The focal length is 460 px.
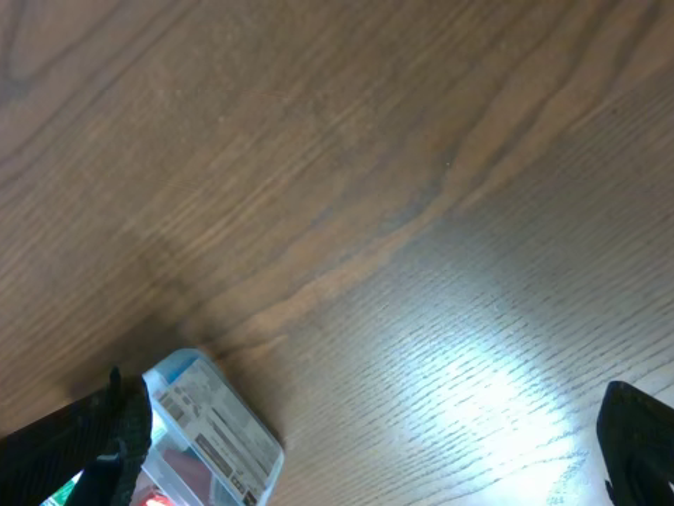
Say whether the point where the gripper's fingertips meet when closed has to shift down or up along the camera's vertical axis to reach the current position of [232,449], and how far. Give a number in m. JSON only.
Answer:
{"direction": "down", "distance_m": 0.088}

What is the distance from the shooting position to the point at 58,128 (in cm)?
31.3

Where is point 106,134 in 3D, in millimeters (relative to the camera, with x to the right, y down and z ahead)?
(-149, -77, 306)

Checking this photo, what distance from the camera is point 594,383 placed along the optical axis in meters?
0.27

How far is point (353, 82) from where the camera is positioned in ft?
0.86

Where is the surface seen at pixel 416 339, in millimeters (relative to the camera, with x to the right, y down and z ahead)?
(52, 56, 291)

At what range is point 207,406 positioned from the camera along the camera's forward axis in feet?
0.97

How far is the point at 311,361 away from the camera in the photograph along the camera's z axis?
313mm

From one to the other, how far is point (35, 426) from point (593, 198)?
263 mm

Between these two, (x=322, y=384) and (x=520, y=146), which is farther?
(x=322, y=384)

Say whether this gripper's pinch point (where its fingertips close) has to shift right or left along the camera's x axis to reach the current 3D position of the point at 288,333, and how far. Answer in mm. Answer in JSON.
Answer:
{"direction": "left", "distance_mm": 39}

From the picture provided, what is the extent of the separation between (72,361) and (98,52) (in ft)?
0.73

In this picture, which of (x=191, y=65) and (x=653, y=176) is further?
(x=191, y=65)

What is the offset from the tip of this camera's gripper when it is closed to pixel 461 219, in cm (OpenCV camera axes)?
(6.7, -5.4, 17.1)

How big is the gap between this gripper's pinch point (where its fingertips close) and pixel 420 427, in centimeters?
23.3

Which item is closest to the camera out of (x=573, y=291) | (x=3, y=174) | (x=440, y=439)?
(x=573, y=291)

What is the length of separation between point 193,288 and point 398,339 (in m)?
0.14

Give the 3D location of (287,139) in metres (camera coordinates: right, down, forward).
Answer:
(-0.030, -0.068, 0.279)

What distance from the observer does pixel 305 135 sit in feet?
0.91

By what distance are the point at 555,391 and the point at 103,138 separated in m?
0.33

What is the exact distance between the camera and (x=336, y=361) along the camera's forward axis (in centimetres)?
30.8

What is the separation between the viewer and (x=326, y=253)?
0.29 m

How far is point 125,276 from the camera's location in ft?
1.08

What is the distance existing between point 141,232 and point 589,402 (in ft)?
1.03

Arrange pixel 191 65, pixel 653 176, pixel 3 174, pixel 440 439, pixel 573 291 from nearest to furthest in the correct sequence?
pixel 653 176 < pixel 573 291 < pixel 191 65 < pixel 440 439 < pixel 3 174

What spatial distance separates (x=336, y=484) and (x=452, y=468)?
8.6 cm

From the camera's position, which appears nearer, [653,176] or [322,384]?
[653,176]
